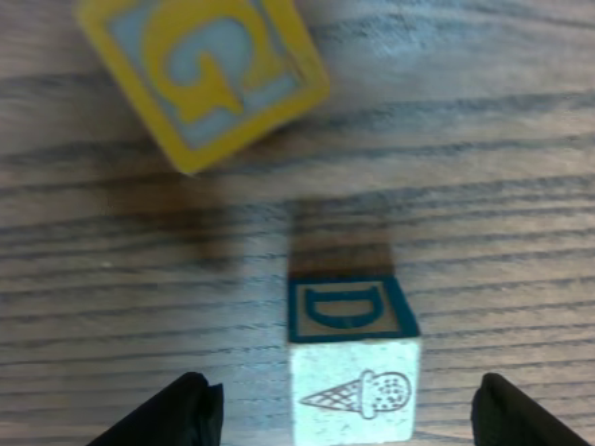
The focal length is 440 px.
> how long the cube at 352,322 in real life
1.6 in.
> Before the grasp: does the cube at 352,322 fit within a 0.7 in grip aperture?
No.
